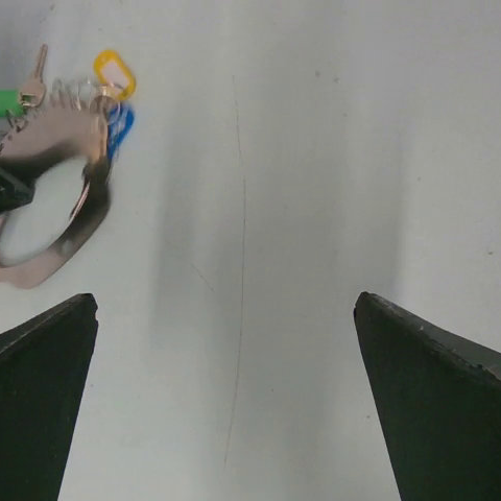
Gripper shoves the green tag seen at (0,99) sideways, camera view: which way does it go, left or right?
(1) left
(2) right
Answer: 1
Which border of the image, left or right, is farther from the green tag seen at (0,99)?
(1) left
(2) right
Answer: 2
